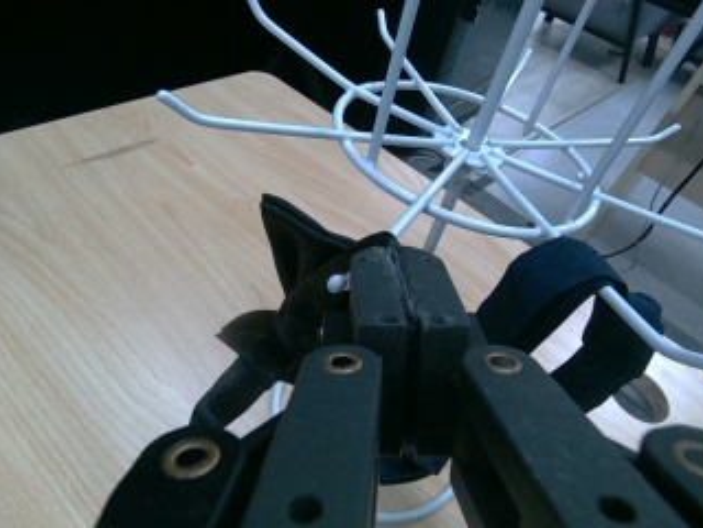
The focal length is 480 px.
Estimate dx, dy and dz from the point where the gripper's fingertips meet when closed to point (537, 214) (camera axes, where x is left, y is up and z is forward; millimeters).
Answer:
(-48, 24, 35)

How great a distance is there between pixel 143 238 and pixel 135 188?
0.066m

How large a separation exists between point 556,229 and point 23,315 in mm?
328

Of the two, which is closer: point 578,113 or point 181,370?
point 181,370

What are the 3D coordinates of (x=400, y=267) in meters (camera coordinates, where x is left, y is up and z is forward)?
(-0.011, -0.001, 0.104)

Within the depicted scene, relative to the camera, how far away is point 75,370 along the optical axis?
294 mm

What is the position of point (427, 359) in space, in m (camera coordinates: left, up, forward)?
(-0.013, -0.016, 0.080)

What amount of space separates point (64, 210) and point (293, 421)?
1.304 ft

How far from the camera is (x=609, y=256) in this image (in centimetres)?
153.7

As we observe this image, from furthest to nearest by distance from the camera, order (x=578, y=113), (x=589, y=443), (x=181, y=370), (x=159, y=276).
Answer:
(x=578, y=113) → (x=159, y=276) → (x=181, y=370) → (x=589, y=443)

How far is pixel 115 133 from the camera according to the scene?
1.529ft

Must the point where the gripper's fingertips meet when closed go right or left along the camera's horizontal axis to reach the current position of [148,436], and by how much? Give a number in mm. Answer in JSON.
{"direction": "left", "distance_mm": 127}

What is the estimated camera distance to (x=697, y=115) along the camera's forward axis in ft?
3.867

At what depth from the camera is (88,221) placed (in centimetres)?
38.0

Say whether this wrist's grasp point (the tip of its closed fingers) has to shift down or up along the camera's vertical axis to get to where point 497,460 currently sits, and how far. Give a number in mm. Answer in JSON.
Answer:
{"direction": "down", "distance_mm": 17}

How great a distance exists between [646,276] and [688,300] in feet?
0.455

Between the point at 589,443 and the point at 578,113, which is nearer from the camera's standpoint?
the point at 589,443

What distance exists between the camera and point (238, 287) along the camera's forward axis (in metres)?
0.362

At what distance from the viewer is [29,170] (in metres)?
0.408

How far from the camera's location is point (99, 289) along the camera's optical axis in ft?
1.109

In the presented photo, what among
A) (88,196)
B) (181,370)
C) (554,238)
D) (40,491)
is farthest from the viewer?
(88,196)

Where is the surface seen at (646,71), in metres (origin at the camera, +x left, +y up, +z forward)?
(-1.863, 1.213, 2.975)

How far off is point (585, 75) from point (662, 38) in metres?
1.192

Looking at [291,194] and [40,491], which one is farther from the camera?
[291,194]

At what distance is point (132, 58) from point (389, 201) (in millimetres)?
840

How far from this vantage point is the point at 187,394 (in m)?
0.297

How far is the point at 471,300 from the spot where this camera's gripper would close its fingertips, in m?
0.304
